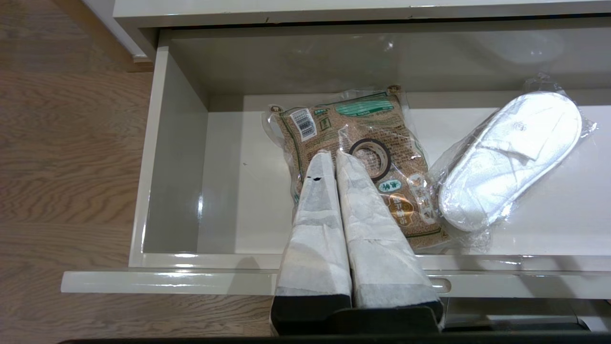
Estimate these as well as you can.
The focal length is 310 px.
> How far is the tape roll at column 371, row 158 to the surface at column 285, row 212?
156 millimeters
> what depth is the surface at column 38, row 29 at
1123 millimeters
> The tape roll at column 371, row 158 is how far from the camera?
453 millimeters
> Along the viewing direction, how far away is the surface at column 522, row 272?
280 millimeters
> Hey, which is nearer the camera, the surface at column 74, row 41 or the surface at column 449, row 277?
The surface at column 449, row 277
> The surface at column 205, row 123 vs the surface at column 157, row 137: is the first one farther from the camera? True or false?
True
> What's the range from the camera to the surface at column 285, row 212?
491 millimeters
